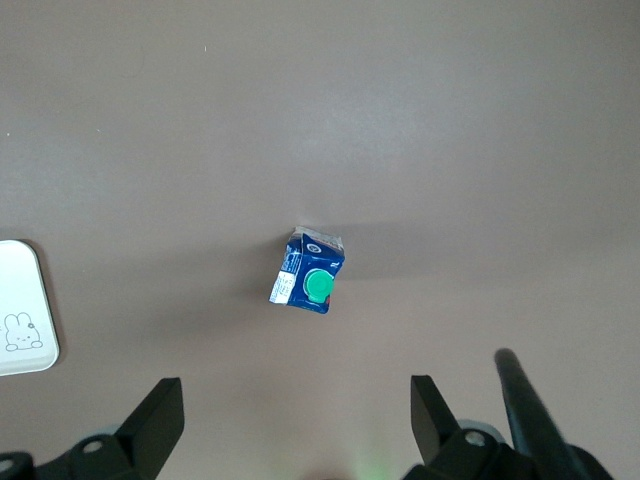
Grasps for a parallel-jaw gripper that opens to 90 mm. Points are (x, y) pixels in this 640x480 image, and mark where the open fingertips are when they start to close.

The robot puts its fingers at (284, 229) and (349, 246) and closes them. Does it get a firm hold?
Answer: No

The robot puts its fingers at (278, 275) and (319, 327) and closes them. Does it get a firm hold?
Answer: No

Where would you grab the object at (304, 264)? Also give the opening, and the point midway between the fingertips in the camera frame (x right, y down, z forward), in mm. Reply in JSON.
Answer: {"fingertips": [[272, 262], [340, 284]], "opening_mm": 84, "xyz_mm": [-18, 37, 454]}

